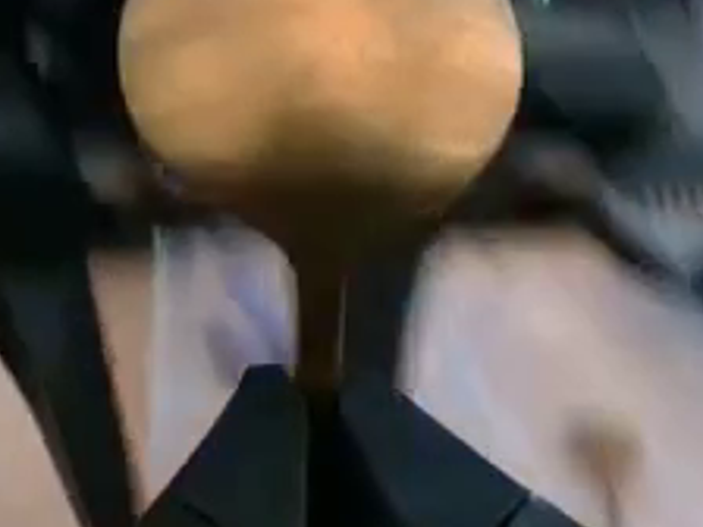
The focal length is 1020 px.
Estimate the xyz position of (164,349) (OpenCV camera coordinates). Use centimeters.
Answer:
(-10.3, 4.7, 55.0)

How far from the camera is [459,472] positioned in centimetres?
8.1

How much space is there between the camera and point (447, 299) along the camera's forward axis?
665mm

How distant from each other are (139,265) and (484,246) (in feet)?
0.829

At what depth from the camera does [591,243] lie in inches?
30.53

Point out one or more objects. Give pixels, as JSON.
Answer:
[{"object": "gold spoon", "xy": [315, 58]}]

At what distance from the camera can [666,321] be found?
0.701m

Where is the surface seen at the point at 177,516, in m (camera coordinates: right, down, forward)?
(-0.012, 0.018, 0.070)

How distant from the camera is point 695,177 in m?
3.296

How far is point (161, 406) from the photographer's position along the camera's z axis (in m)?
0.510

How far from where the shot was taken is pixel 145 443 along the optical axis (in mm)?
486

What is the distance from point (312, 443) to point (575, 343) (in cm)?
57.7

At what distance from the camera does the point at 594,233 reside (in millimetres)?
790
